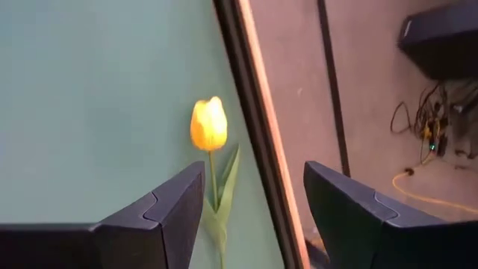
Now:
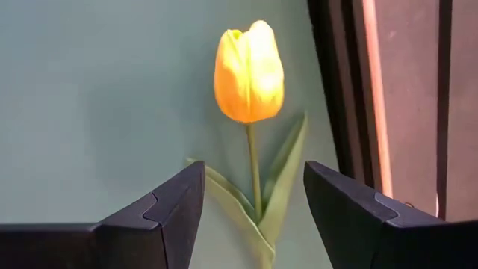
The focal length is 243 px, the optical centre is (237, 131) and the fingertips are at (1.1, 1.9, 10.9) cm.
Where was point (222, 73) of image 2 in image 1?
[195, 123]
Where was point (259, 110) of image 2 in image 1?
[215, 143]
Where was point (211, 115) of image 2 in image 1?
[187, 146]
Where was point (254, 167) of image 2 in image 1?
[212, 175]
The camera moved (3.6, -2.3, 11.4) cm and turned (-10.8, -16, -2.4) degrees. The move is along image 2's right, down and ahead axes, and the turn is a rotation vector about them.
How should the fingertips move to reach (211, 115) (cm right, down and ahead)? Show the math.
In image 1: (187, 146)
Lens distortion: small
Corrected for the turn = (187, 146) rotated by (10.8, 16, 2.4) degrees = (256, 99)
Disparity in x = 256 - 211 = 45 px
Pixels from centre = 256 - 237 = 19 px
Depth = (focal length · move right - pixels from centre · move ahead) / disparity = (243 · 3.6 - 19 · 11.4) / 45 = (874.8 - 216.6) / 45 = 658.2 / 45 = 14.6 cm
Right of the camera = (x - centre x) · depth / focal length = (211 - 237) · 14.6 / 243 = -1.6 cm
Down from the camera = (y - centre y) · depth / focal length = (115 - 131) · 14.6 / 243 = -1.0 cm
From the fingertips = (right, down, depth) - fingertips = (-1.6, -1.0, 14.6) - (1.1, 1.9, 10.9) = (-2.7, -2.9, 3.7) cm
Between the fingers? no
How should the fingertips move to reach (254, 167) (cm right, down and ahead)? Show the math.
In image 1: (212, 175)
Lens distortion: small
Corrected for the turn = (212, 175) rotated by (10.8, 16, 2.4) degrees = (280, 129)
Disparity in y = 129 - 167 = -38 px
Pixels from centre = 129 - 131 = -2 px
Depth = (focal length · move down - pixels from centre · move ahead) / disparity = (243 · (-2.3) - (-2) · 11.4) / (-38) = (-558.9 - (-22.8)) / (-38) = -536.1 / (-38) = 14.1 cm
Right of the camera = (x - centre x) · depth / focal length = (254 - 237) · 14.1 / 243 = 1.0 cm
Down from the camera = (y - centre y) · depth / focal length = (167 - 131) · 14.1 / 243 = 2.1 cm
From the fingertips = (right, down, depth) - fingertips = (1.0, 2.1, 14.1) - (1.1, 1.9, 10.9) = (-0.1, 0.2, 3.2) cm
Between the fingers? no
